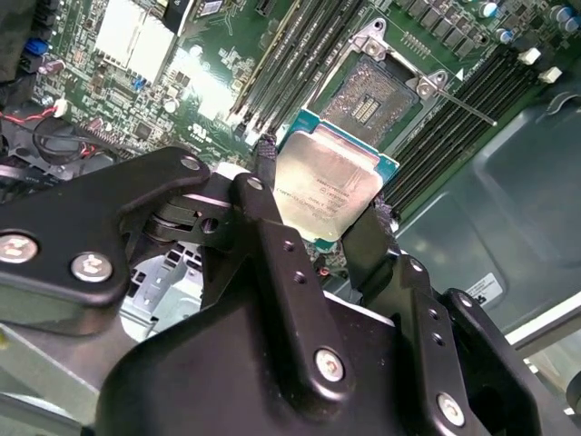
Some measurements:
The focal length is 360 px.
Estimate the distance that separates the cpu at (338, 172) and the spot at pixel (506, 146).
My estimate is 18.3 cm.
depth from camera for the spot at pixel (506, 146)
I'd estimate 25.7 cm.
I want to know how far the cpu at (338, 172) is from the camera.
About 14.0 cm from the camera.
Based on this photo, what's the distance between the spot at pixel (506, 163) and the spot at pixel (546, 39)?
Estimated: 8.0 cm.
